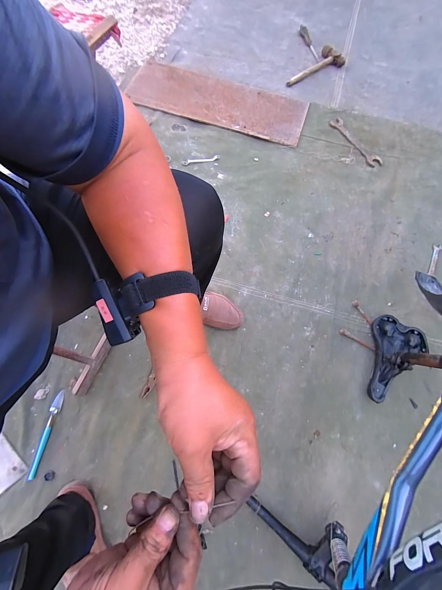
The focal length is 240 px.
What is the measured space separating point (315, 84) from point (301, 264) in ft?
2.716

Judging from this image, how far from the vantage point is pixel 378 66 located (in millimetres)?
1031

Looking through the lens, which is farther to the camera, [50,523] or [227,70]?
[227,70]

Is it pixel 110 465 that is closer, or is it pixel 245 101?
pixel 110 465

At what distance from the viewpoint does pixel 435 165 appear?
0.888 m

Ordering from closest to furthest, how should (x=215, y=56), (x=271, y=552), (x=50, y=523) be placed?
(x=50, y=523), (x=271, y=552), (x=215, y=56)

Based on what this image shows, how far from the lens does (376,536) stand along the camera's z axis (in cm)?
41.3

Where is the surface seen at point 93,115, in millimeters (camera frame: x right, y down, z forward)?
(-92, -129, 174)

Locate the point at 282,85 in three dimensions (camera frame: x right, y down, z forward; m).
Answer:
(0.257, -0.877, 1.007)

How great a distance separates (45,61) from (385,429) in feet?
2.938

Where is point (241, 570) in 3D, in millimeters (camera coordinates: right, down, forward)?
(48, 652, 569)

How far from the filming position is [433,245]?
2.623 feet

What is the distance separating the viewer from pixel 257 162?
0.916 m

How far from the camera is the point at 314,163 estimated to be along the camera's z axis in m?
0.905

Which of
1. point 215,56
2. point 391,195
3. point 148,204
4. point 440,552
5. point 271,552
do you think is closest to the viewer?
point 148,204

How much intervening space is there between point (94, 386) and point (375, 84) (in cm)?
155.8

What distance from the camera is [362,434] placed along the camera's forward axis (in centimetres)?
64.3

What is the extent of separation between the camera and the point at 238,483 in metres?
0.195

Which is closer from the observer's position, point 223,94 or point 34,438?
point 34,438

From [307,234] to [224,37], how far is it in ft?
3.760

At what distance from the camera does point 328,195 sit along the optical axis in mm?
854

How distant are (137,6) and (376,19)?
3.983 ft

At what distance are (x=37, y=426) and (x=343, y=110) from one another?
1.495 m
